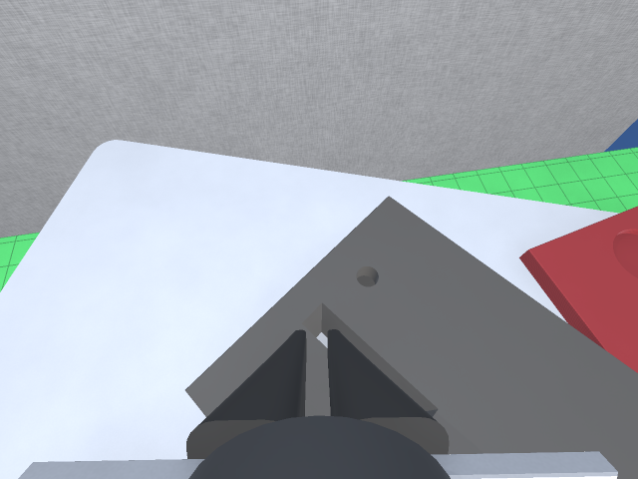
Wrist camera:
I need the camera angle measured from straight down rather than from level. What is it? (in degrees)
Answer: 29
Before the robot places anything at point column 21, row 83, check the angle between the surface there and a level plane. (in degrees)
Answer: 90
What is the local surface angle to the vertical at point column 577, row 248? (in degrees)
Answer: 90
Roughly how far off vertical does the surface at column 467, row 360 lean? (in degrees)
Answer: 90
